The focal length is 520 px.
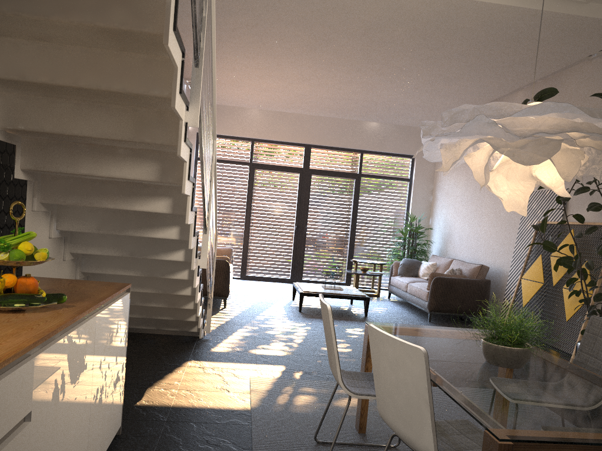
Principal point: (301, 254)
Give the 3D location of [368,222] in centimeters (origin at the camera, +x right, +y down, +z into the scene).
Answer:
(143, -67, 1108)

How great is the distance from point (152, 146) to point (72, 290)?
82 cm

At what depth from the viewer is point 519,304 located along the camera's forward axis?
6.71 m

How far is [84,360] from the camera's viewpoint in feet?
7.09

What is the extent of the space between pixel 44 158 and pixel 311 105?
7.21 metres

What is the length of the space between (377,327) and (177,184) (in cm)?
143

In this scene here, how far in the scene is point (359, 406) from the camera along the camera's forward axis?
3367 millimetres

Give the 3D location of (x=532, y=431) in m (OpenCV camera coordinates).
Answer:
(0.75, 0.58, 1.70)

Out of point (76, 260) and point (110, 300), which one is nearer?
point (110, 300)

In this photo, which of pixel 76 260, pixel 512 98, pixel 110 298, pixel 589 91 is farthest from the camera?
pixel 512 98

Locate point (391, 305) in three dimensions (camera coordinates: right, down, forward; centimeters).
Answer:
(158, 89, 910)

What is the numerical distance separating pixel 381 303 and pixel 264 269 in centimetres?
286

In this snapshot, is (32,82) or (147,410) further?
(147,410)

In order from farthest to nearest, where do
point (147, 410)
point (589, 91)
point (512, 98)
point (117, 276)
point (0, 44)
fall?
point (512, 98) > point (589, 91) > point (117, 276) > point (147, 410) > point (0, 44)

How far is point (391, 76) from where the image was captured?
7.19 m

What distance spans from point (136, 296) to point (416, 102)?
19.3 feet

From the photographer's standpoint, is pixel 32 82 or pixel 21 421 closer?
pixel 21 421

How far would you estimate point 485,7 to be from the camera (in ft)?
15.6

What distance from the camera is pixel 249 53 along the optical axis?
674 centimetres

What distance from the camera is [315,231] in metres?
11.0

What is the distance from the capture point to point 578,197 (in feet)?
20.3

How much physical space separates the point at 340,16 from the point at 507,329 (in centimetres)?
394

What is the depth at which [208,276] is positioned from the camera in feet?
15.6
